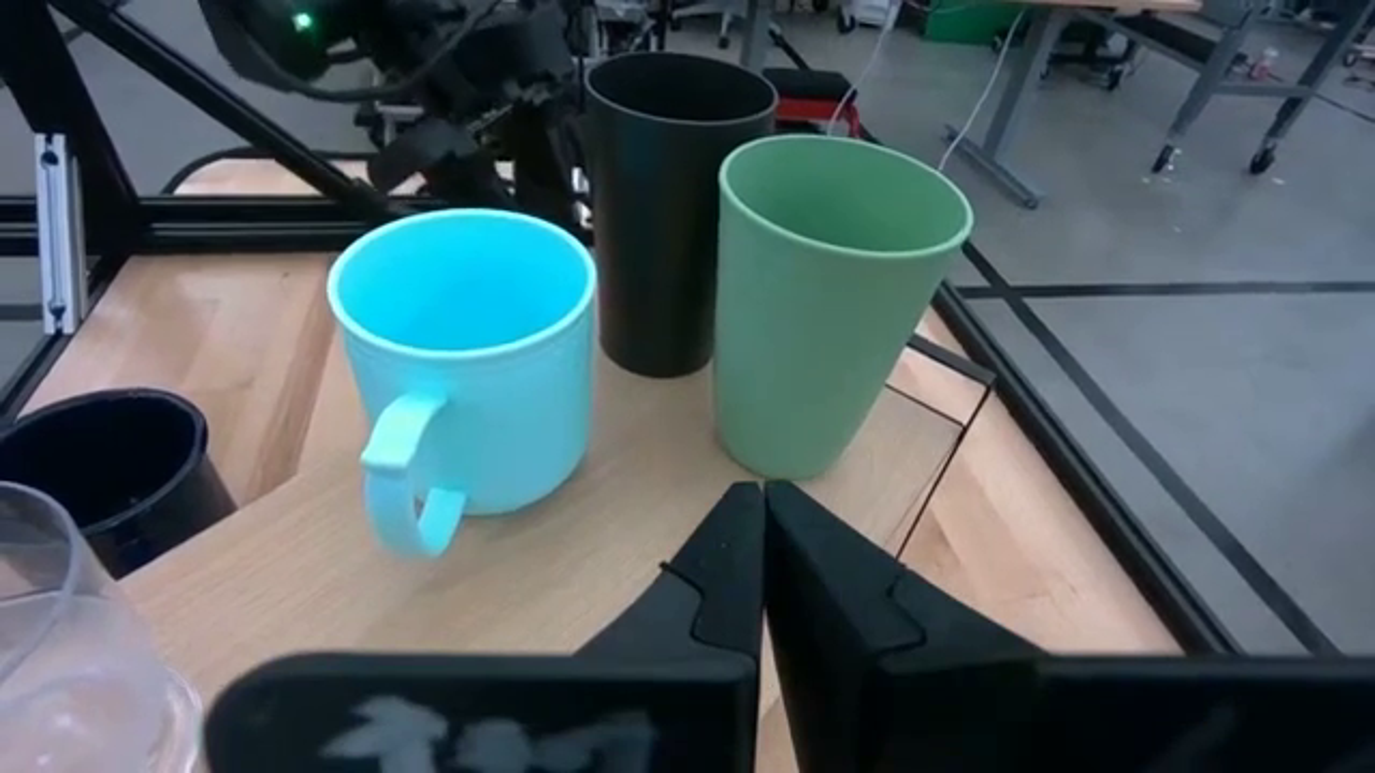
Up or down in the image: which way must the cyan mug move to reach the black cup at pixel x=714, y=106? -> Up.
Across the image, toward the black cup, which way does the cyan mug need to go? Left or right? -> Right.
With the gripper fingers opening to 10 cm, is the cyan mug narrow enough to fit between them? -> Yes.
